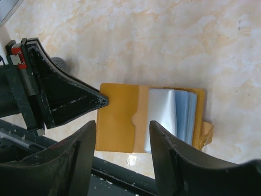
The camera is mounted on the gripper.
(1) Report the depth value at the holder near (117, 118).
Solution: 0.255 m.
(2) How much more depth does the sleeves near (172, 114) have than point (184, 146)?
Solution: 0.143 m.
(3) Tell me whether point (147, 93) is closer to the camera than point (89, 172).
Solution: No.
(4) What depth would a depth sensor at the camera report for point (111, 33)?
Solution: 0.317 m.
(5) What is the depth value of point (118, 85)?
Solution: 0.252 m.
